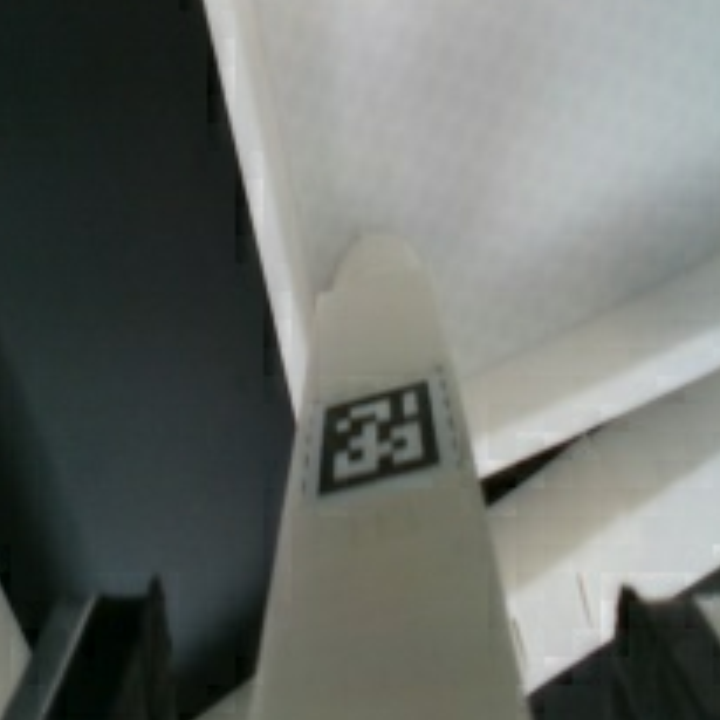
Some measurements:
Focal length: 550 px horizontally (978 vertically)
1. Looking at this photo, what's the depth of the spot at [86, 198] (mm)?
178 millimeters
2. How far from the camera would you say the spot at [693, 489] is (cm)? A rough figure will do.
16 centimeters
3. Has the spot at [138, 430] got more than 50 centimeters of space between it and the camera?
nope
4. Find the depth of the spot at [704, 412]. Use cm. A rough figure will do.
17 centimeters
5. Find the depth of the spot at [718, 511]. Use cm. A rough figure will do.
16 centimeters
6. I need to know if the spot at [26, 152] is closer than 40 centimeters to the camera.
yep
